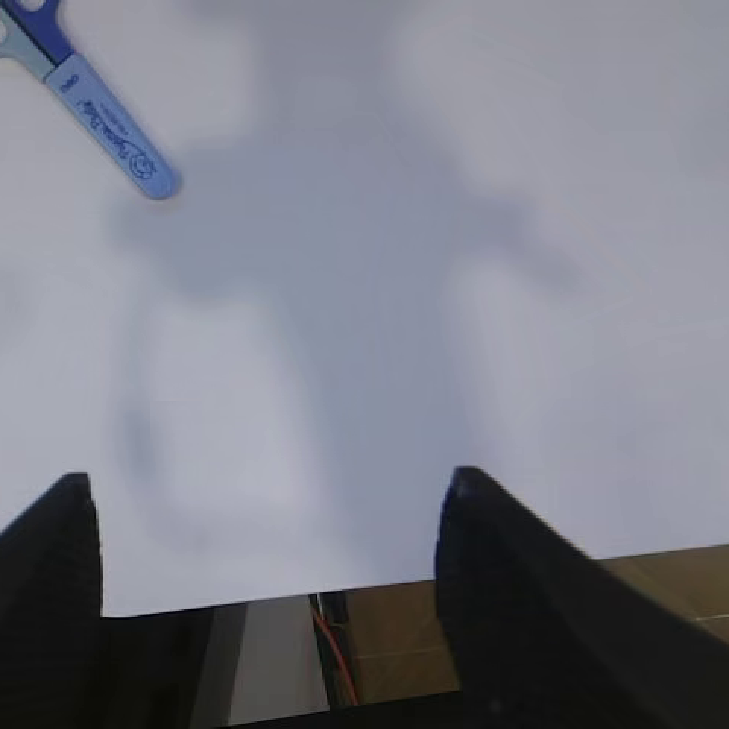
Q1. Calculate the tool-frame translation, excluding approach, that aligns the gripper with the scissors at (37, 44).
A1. Left by 8.9cm / up by 5.4cm

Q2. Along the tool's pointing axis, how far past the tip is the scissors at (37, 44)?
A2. 23.4cm

